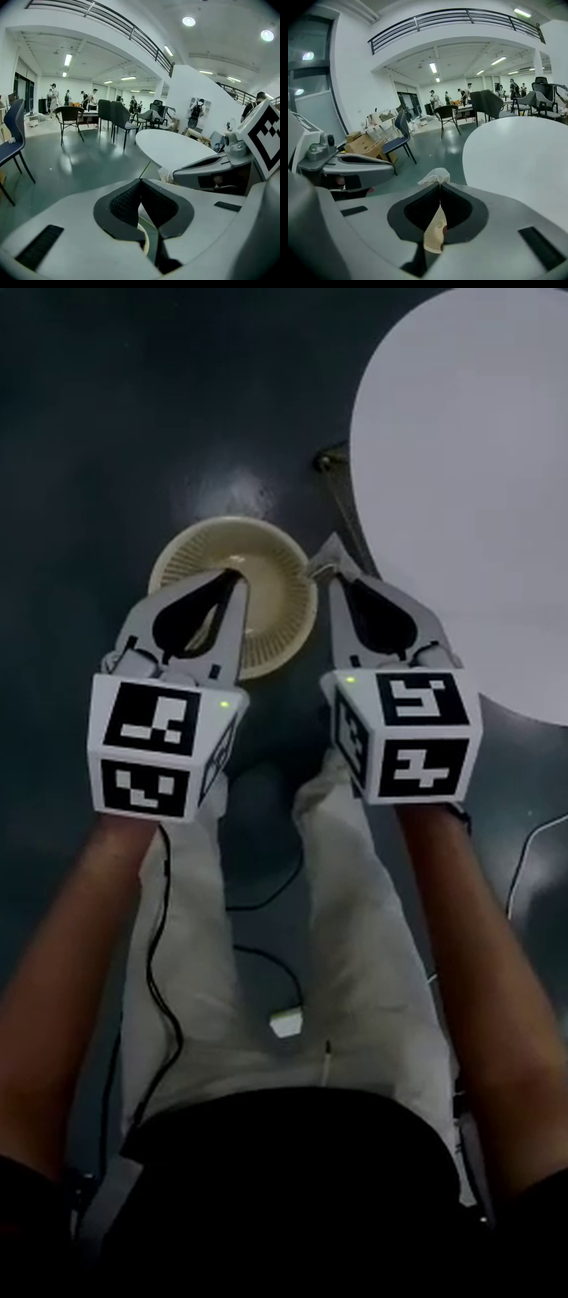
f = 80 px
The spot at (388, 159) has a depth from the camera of 3.7 feet.
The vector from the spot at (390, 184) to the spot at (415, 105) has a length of 17.3 feet.
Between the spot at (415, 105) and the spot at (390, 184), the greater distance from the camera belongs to the spot at (415, 105).
